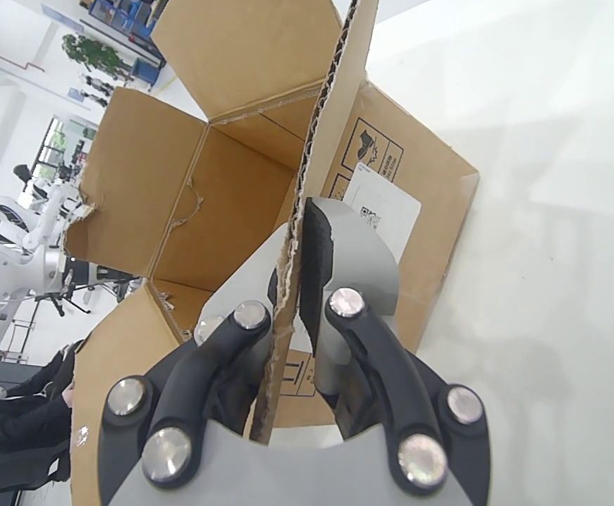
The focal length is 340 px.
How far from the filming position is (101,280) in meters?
0.563

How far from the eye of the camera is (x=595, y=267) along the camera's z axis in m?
0.217

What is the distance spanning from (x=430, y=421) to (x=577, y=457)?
0.213 metres

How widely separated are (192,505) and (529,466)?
0.247 m

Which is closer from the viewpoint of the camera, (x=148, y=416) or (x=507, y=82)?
(x=148, y=416)

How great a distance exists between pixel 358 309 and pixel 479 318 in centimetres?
22.2

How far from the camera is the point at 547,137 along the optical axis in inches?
10.32

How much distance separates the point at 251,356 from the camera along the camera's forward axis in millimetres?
85

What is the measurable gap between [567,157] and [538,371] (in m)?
0.161

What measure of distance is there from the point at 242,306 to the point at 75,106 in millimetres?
7450

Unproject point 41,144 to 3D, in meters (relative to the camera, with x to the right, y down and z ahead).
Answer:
(-4.703, -1.887, 5.607)

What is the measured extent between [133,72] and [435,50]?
619.8 cm

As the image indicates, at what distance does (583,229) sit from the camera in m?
0.228

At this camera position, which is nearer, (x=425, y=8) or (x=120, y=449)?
(x=120, y=449)

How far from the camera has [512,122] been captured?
0.287 metres

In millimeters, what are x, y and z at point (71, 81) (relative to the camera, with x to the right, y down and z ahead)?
(-4132, -2978, 5471)

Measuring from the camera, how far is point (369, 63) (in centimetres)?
46.0

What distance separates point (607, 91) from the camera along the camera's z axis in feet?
0.775

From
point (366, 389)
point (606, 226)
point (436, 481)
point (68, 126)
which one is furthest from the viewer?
point (68, 126)

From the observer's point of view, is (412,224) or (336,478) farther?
(412,224)

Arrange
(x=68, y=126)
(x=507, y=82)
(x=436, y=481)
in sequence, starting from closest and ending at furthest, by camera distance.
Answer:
(x=436, y=481) < (x=507, y=82) < (x=68, y=126)

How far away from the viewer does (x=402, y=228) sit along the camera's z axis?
24.0 centimetres

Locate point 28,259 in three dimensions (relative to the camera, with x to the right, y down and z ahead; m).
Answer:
(-0.432, 0.012, 0.505)
